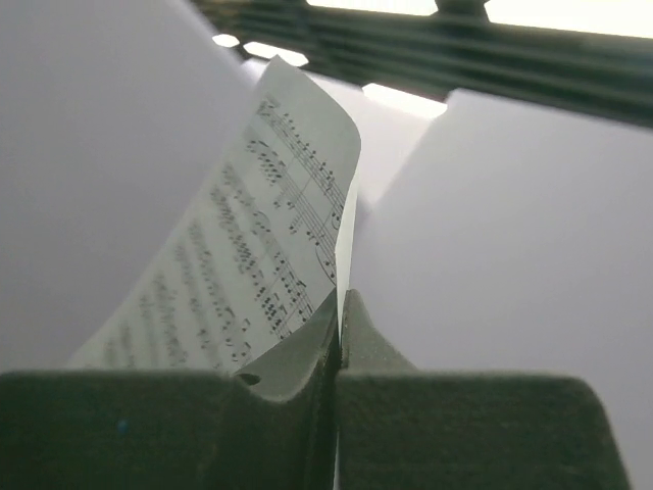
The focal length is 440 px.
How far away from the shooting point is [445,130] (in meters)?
0.86

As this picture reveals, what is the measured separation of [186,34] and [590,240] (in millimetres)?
641

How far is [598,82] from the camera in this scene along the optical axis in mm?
1916

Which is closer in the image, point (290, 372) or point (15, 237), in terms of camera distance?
point (290, 372)

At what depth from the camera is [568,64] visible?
6.505 ft

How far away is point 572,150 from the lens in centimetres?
66.6

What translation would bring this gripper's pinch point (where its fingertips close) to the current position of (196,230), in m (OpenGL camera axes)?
(-0.082, 0.027, -0.117)

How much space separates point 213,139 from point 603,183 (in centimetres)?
59.1

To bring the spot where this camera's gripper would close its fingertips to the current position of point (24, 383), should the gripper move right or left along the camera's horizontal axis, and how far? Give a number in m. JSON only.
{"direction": "left", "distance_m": 0.029}

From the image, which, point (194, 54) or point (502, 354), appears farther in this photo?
point (194, 54)

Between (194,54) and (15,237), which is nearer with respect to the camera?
(15,237)

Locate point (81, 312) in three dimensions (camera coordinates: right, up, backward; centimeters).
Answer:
(-36.2, -10.0, -68.1)

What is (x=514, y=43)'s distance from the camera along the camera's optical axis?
2166mm

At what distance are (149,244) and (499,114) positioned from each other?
2.111 feet

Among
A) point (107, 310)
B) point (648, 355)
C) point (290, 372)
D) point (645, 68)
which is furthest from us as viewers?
point (645, 68)

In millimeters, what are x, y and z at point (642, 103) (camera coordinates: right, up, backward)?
(1378, 617, -1814)

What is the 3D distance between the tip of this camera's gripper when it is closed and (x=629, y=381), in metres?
0.50

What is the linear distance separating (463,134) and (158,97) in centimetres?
53.4

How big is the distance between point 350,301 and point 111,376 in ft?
0.32

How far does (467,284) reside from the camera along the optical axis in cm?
68.6

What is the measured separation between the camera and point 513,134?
753mm

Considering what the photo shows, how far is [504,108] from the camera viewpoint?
792 millimetres

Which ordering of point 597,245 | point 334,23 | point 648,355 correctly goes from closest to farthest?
point 648,355
point 597,245
point 334,23

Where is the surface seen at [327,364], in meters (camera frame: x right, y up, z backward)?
(0.000, -0.024, -0.088)

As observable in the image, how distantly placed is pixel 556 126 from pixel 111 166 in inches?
27.18

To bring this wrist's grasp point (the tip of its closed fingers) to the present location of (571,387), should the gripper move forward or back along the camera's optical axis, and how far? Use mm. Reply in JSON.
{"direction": "back", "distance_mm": 117}

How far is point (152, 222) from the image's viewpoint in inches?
27.30
